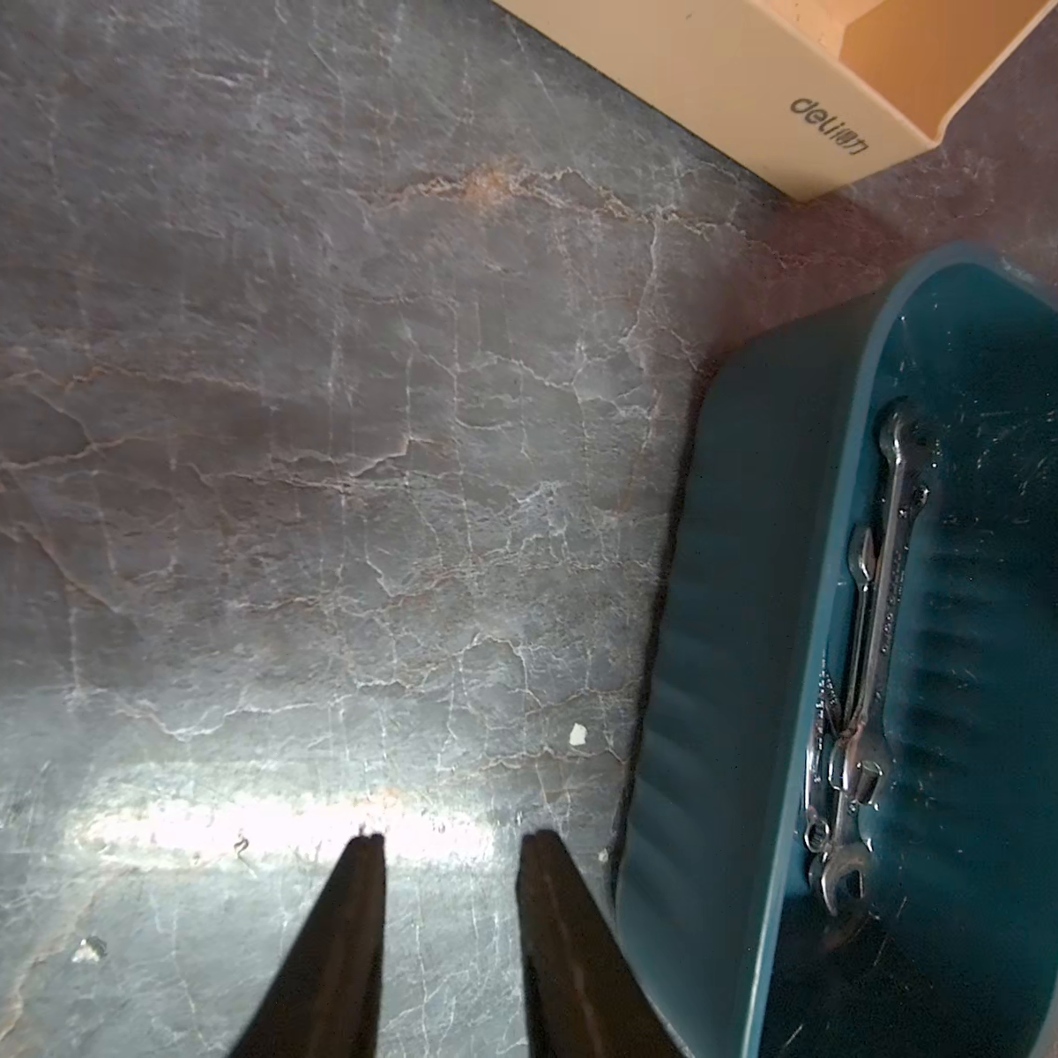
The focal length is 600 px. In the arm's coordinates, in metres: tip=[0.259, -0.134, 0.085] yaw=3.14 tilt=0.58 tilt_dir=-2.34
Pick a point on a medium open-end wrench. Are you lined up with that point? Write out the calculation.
Medium open-end wrench: at (909, 453)
Going straight down, the gripper lands at: (340, 703)
Offset right in the picture ≈ 0.232 m
Offset up in the picture ≈ 0.067 m
Picture right, in the arm's axes = (cos(yaw), sin(yaw)) = (cos(3.14), sin(3.14)) = (-1.000, 0.002)
Picture up, in the arm's axes = (-sin(yaw), cos(yaw)) = (-0.002, -1.000)
Move = offset right · picture right + offset up · picture up = 0.232 · (-1.000, 0.002) + 0.067 · (-0.002, -1.000) = (-0.232, -0.067) m
Target = tip + move = (0.259, -0.134) + (-0.232, -0.067) = (0.027, -0.201) m
Length of the move = √((-0.232)² + (-0.067)²) = 0.241 m
Lined up (within 0.02 m)? 0.241 ≥ 0.02, so no
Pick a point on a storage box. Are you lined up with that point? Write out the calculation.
Storage box: at (821, 90)
Going straight down, the gripper lands at: (340, 703)
Offset right in the picture ≈ 0.128 m
Offset up in the picture ≈ 0.159 m
Picture right, in the arm's axes = (cos(yaw), sin(yaw)) = (cos(3.14), sin(3.14)) = (-1.000, 0.002)
Picture up, in the arm's axes = (-sin(yaw), cos(yaw)) = (-0.002, -1.000)
Move = offset right · picture right + offset up · picture up = 0.128 · (-1.000, 0.002) + 0.159 · (-0.002, -1.000) = (-0.128, -0.159) m
Target = tip + move = (0.259, -0.134) + (-0.128, -0.159) = (0.131, -0.293) m
Length of the move = √((-0.128)² + (-0.159)²) = 0.204 m
Lined up (within 0.02 m)? 0.204 ≥ 0.02, so no
